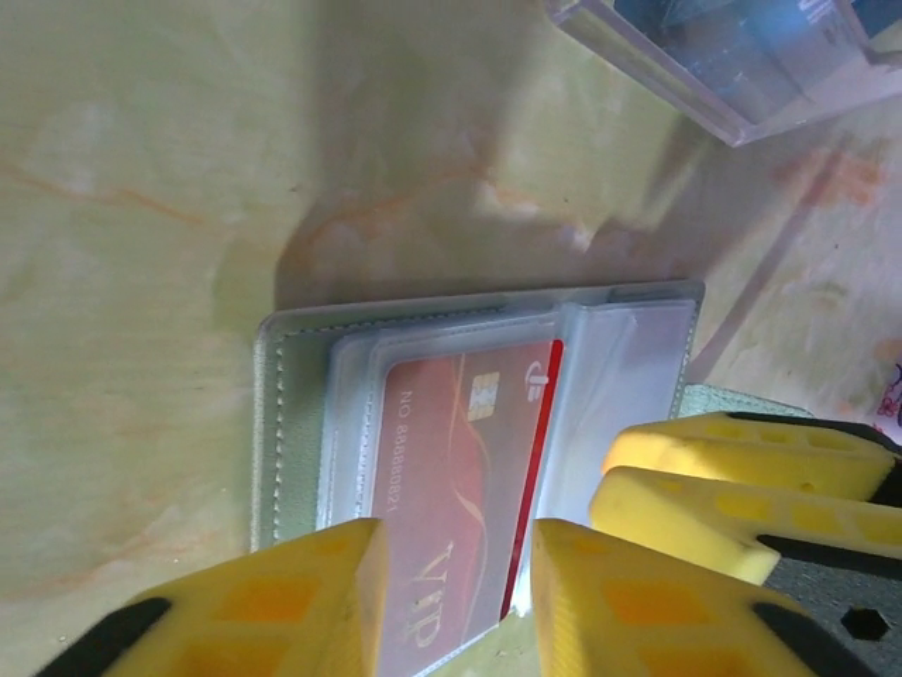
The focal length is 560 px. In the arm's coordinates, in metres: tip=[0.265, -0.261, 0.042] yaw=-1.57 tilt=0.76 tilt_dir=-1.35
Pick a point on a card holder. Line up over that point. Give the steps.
Card holder: pixel (289, 423)
Where the gripper would land: (387, 461)
Gap right in the image: about -0.016 m
Gap up in the image: about 0.012 m
Image right, in the arm's axes = (cos(yaw), sin(yaw)) = (cos(-1.57), sin(-1.57)) = (0.001, -1.000)
Image up, in the arm's axes = (-sin(yaw), cos(yaw)) = (1.000, 0.001)
Move = gap right * image right + gap up * image up = -0.016 * (0.001, -1.000) + 0.012 * (1.000, 0.001) = (0.012, 0.016) m
Target = tip + move = (0.265, -0.261) + (0.012, 0.016) = (0.277, -0.245) m
Length of the move = sqrt(0.012^2 + 0.016^2) = 0.02000 m
Lined up before the move (within 0.02 m)? 0.02000 >= 0.02, so no
